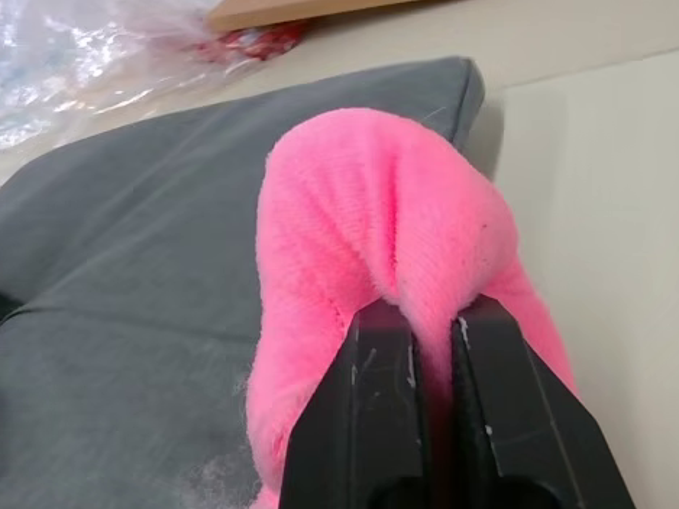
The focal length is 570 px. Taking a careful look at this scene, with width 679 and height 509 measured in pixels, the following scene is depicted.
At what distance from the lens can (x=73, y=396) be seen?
209 millimetres

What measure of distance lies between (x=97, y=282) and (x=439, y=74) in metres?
0.20

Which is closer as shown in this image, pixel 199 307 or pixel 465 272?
pixel 465 272

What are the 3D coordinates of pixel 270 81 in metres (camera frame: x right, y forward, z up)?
(-0.058, 0.488, 0.146)

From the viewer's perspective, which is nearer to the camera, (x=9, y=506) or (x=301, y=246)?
(x=301, y=246)

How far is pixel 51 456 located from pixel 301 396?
144 mm

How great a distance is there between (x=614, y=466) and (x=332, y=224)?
5.4cm

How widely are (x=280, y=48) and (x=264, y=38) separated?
0.059 ft

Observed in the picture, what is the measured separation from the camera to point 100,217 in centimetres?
32.8

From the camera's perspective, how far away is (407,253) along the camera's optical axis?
3.33 inches

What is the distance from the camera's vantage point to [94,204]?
0.34 m

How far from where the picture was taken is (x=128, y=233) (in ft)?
0.95

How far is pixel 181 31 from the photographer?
55.3cm

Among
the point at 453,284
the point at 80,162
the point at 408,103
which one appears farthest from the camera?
the point at 80,162

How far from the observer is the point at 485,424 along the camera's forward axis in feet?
0.20

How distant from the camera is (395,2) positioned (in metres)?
0.46

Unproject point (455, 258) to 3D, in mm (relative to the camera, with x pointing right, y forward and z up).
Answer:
(17, 82, 0)

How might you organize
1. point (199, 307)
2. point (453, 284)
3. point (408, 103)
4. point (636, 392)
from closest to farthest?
point (453, 284) < point (636, 392) < point (199, 307) < point (408, 103)

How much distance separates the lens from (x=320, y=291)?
95 mm

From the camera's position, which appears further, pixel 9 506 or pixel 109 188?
pixel 109 188

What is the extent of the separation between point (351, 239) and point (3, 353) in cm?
20.7

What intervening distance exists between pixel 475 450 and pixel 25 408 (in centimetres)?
19.9

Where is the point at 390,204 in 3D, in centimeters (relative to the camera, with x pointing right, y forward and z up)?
(0.8, 9.0, 0.8)
